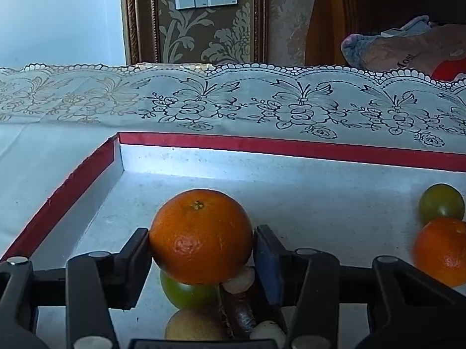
- the orange grip opening (inches): 1.6
- larger camera distance the red-rimmed tray or the orange: red-rimmed tray
- the orange at x=201, y=237 / the red-rimmed tray at x=306, y=151 distance (inches): 6.1
